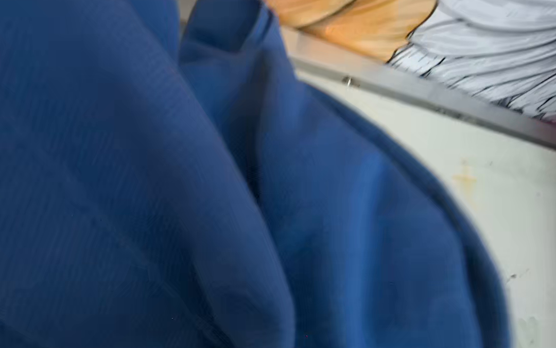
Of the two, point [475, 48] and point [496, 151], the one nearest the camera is point [475, 48].
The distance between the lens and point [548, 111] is 395 mm.
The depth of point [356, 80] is 278 mm.
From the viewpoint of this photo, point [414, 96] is 310 mm away.
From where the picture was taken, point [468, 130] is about 318 mm away.
